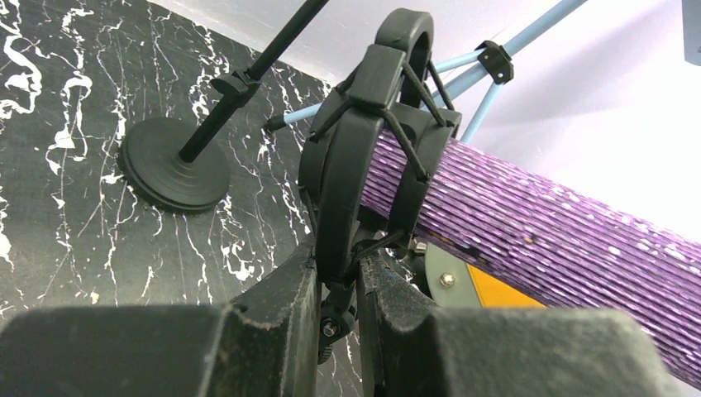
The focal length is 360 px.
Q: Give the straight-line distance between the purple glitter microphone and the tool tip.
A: 8.7 centimeters
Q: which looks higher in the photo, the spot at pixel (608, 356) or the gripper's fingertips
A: the gripper's fingertips
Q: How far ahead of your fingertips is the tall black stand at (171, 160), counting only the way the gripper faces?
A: 17.5 centimeters
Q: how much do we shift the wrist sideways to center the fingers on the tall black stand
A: 16.9 centimeters left
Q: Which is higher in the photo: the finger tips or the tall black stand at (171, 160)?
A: the tall black stand at (171, 160)
